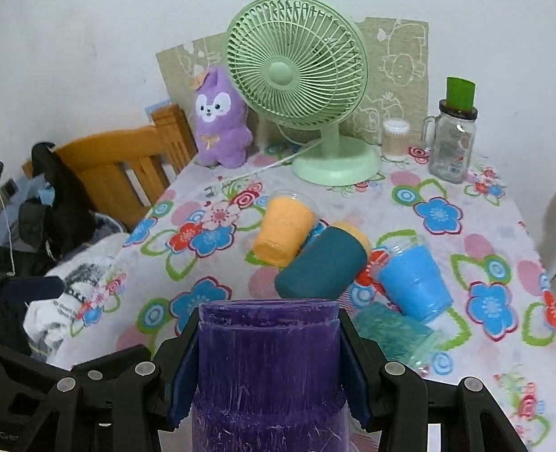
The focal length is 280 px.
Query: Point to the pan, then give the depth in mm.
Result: Not in this picture
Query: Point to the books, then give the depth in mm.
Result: Not in frame
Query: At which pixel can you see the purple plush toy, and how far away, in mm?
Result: (222, 117), 528 mm
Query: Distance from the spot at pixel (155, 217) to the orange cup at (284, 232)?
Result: 301 mm
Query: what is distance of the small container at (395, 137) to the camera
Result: 479 mm
